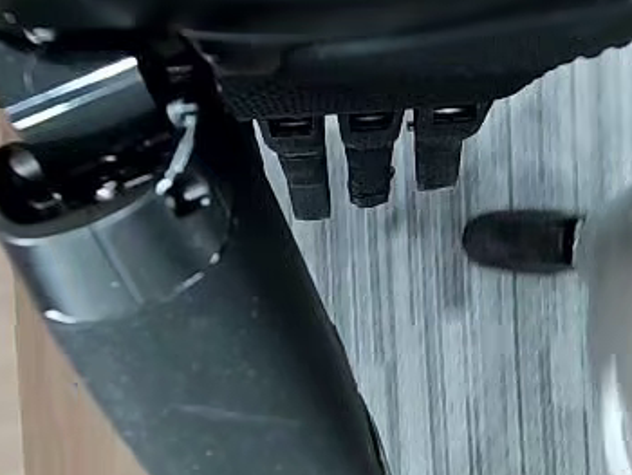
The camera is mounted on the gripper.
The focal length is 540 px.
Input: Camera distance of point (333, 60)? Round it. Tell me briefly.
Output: 6 cm or so.
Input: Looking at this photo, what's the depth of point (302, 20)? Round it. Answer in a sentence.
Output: I'd say 5 cm.
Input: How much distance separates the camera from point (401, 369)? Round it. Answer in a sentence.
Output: It's 63 cm away.
